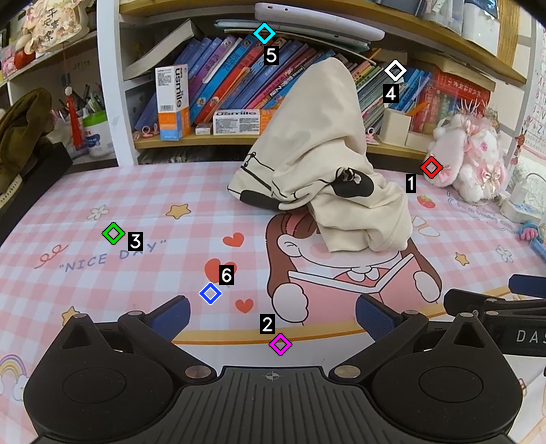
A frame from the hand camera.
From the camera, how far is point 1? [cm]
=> approx. 43.7 cm
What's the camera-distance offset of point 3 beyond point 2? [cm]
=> approx. 9.3 cm
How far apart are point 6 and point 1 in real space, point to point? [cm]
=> approx. 47.0 cm
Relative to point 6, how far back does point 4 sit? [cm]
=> approx. 18.0 cm
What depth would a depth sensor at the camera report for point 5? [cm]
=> approx. 37.1 cm
